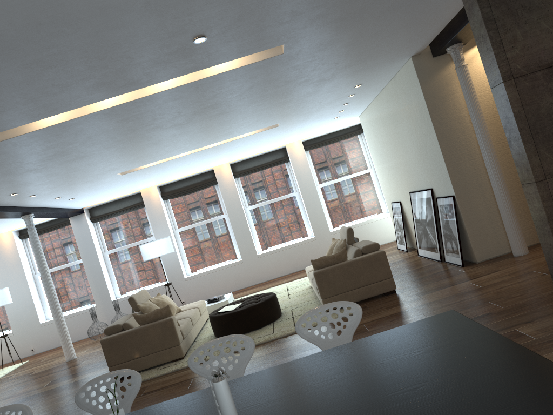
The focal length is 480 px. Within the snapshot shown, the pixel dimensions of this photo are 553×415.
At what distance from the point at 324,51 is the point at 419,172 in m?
3.36

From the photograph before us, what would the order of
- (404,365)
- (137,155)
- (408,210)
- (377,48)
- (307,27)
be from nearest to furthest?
(404,365), (307,27), (377,48), (137,155), (408,210)

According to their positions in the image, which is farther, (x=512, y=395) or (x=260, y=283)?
(x=260, y=283)

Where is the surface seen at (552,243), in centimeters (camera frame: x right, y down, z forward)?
(265, 35, 460)

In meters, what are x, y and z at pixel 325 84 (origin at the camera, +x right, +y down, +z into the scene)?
(0.69, -1.72, 6.69)

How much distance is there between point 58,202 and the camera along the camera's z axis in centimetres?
949

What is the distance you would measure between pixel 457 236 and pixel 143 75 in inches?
186

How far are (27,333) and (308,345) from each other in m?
9.00

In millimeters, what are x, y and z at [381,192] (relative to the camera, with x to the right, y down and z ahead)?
(2620, -370, 11944)

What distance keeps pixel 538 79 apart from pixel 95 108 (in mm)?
4324

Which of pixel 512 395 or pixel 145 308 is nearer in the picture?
pixel 512 395

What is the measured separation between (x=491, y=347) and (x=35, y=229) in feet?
30.1

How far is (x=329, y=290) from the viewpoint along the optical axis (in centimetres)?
634

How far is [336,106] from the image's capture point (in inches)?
337

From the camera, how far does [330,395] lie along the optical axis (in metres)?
1.88

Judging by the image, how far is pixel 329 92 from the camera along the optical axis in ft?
23.8

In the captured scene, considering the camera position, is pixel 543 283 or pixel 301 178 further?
pixel 301 178

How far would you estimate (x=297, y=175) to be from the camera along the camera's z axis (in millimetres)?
11604

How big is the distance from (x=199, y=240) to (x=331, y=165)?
3791mm

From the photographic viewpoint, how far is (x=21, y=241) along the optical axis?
38.8 ft

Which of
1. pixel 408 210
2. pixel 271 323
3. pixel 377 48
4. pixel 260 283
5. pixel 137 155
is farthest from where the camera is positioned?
pixel 260 283

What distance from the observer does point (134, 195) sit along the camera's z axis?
1185cm

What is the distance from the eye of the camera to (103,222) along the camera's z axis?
39.1 ft
